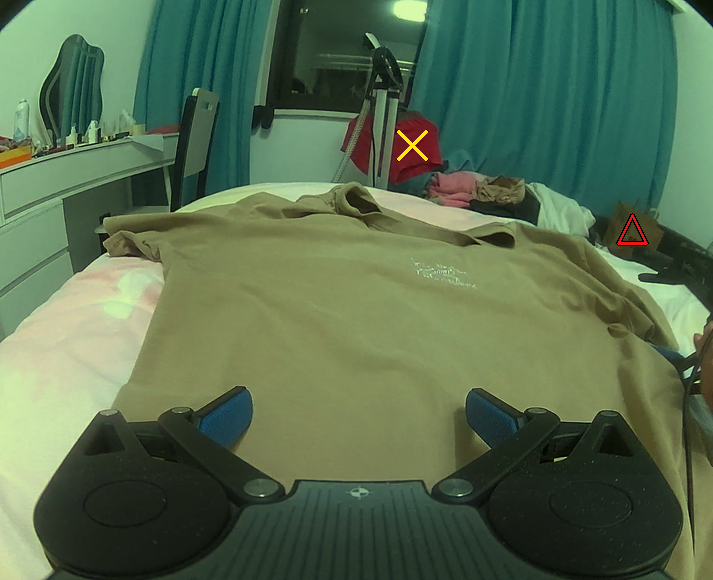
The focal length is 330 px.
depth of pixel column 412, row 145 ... 113.7 cm
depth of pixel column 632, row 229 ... 123.0 cm
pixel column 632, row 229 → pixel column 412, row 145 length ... 120.3 cm
